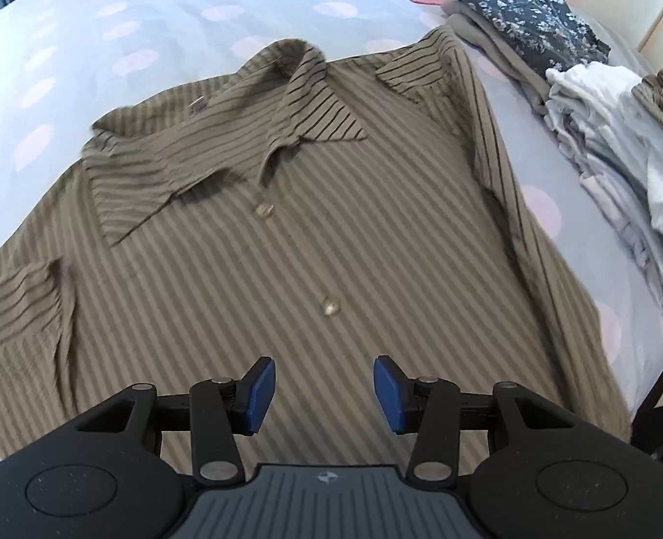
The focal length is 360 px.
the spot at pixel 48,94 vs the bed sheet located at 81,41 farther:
bed sheet located at 81,41
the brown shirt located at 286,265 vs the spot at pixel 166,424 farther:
brown shirt located at 286,265
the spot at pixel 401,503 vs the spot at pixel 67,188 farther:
spot at pixel 67,188
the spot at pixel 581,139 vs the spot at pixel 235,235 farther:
spot at pixel 581,139
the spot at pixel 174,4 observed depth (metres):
0.48
